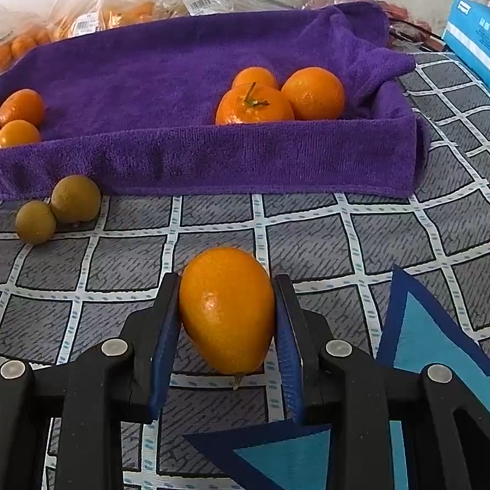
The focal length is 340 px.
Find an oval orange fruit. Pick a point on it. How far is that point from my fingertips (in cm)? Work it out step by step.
Where the fingertips would meet: pixel (229, 291), depth ~ 12.9 cm
Oval orange fruit: pixel (227, 298), depth ~ 9.3 cm
Forward = object depth - fingertip depth = 9.3 - 12.9 = -3.6 cm
Right of the fingertips ~ -0.1 cm
Down from the fingertips ~ -0.8 cm
Straight-line distance = sqrt(forward**2 + right**2 + down**2) = sqrt((-3.6)**2 + (-0.1)**2 + (-0.8)**2) = 3.7 cm
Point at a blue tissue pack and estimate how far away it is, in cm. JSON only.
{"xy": [469, 34], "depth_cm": 23.1}
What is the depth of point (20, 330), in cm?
12.7
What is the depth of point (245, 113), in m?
0.167
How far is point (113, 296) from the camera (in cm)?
14.0
